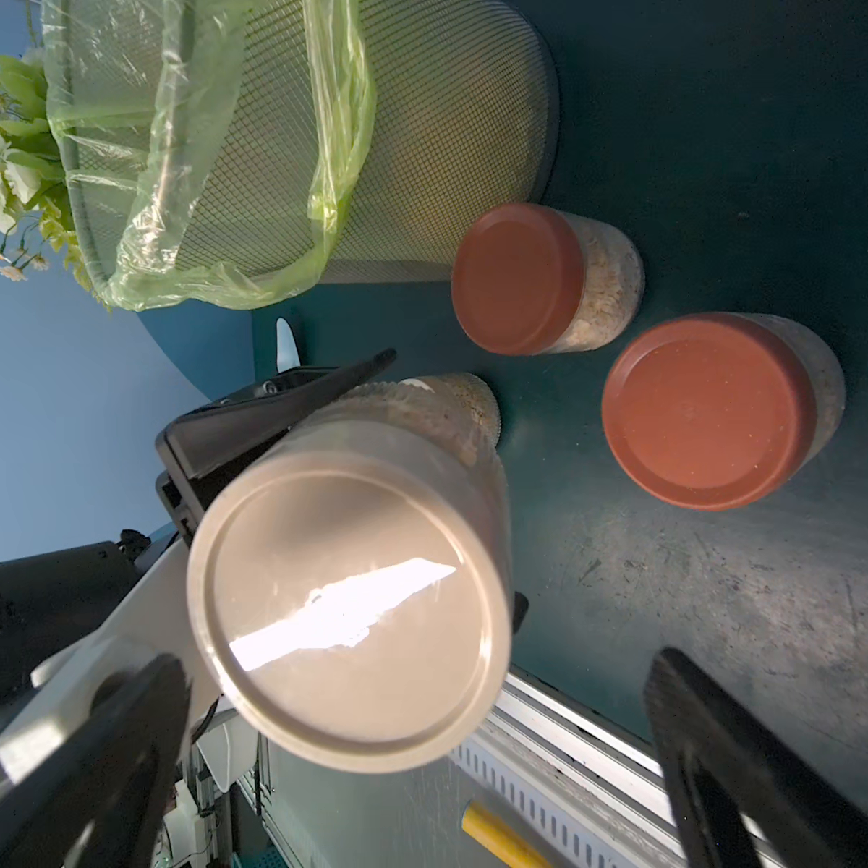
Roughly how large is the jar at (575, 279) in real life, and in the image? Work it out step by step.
Actual size ~ 12.3 cm
Edge pixels: (452, 279), (644, 279)
Apparent size = 644 - 452 = 192 px
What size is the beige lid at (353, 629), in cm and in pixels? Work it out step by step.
Actual size ~ 7.3 cm
Edge pixels: (325, 449), (375, 771)
Apparent size = sqrt((375 - 325)**2 + (771 - 449)**2) = 326 px
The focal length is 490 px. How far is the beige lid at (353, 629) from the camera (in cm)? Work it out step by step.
Depth = focal length * actual size / apparent size = 490 * 7.3 / 326 = 11.0 cm
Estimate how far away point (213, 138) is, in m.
0.19
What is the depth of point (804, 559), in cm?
27.9
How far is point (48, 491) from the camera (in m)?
0.69
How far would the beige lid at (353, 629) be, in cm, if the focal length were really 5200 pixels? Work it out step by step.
Depth = focal length * actual size / apparent size = 5200 * 7.3 / 326 = 116.4 cm
